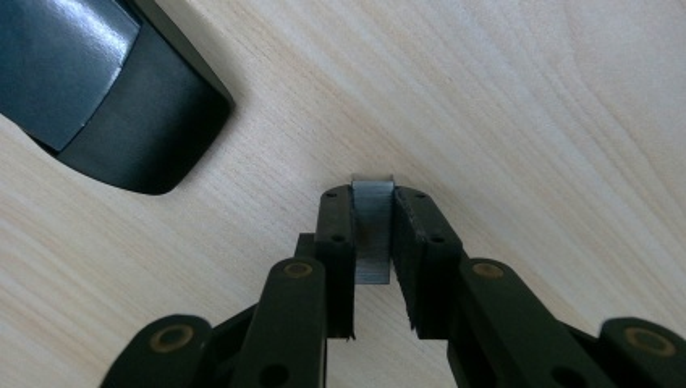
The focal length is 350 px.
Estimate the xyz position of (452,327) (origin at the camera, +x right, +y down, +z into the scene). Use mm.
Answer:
(23, 28, 74)

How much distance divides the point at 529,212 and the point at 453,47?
5.8 cm

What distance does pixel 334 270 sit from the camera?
0.234 ft

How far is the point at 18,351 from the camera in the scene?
0.139 m

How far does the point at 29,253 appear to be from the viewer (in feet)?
0.410

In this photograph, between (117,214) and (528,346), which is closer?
(528,346)

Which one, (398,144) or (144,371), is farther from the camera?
(398,144)

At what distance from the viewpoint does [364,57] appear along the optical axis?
0.332 feet

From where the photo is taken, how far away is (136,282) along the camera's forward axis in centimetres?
12.7

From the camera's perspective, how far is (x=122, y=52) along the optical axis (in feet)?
0.287

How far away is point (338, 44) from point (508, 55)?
0.049 metres

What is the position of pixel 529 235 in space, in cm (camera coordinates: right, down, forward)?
(6.2, 1.4, 11.6)

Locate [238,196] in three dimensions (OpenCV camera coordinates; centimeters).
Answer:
(-3.4, 0.1, 11.5)

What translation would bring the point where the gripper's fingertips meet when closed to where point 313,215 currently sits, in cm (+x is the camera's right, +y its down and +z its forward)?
(-1.9, 0.1, 0.4)

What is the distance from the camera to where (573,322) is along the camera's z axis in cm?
12.6

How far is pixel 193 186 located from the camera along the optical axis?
115 millimetres

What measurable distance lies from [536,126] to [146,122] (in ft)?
0.367

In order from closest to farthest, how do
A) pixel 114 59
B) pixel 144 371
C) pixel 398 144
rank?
1. pixel 144 371
2. pixel 114 59
3. pixel 398 144

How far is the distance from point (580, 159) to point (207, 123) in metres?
0.112

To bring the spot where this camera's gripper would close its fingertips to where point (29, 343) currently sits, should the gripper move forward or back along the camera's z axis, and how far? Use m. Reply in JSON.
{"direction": "forward", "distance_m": 0.025}

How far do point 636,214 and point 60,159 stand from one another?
6.83 inches

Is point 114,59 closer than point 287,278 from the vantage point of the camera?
No

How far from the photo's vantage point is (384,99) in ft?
0.343

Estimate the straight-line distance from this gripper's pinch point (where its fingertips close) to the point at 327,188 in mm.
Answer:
16

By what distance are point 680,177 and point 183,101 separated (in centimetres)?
14.9

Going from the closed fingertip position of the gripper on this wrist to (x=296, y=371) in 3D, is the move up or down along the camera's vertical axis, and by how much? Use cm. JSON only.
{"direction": "down", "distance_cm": 1.7}

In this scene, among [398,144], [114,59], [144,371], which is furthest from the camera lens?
[398,144]
